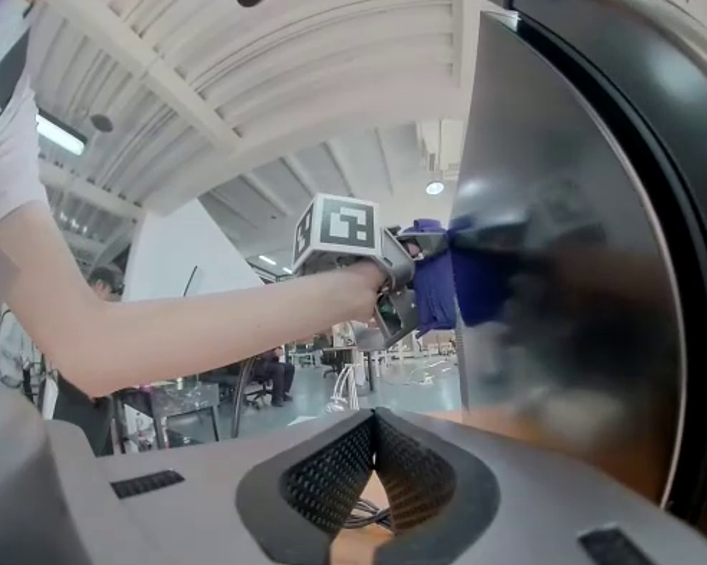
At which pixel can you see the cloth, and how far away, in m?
(436, 289), 0.3 m
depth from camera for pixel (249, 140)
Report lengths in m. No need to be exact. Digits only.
1.6
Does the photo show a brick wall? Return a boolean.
False
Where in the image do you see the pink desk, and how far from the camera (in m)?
Not found
